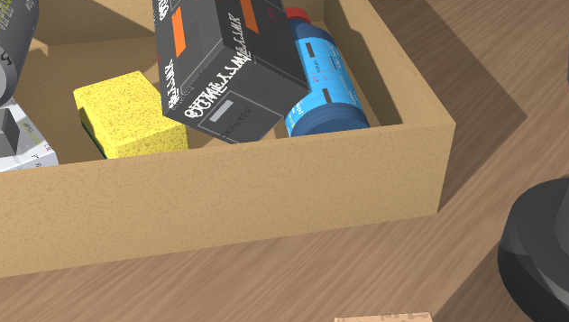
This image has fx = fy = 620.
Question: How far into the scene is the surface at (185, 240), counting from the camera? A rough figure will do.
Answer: 0.39 meters

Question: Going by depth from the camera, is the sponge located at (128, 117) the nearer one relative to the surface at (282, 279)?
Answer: no

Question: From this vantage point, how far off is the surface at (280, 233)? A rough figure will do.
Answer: 0.40 meters

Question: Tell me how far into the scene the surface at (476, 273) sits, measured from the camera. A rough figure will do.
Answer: 0.37 meters

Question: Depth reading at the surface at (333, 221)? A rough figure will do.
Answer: 0.40 meters

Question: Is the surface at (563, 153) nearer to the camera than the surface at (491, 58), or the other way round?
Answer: the surface at (563, 153)

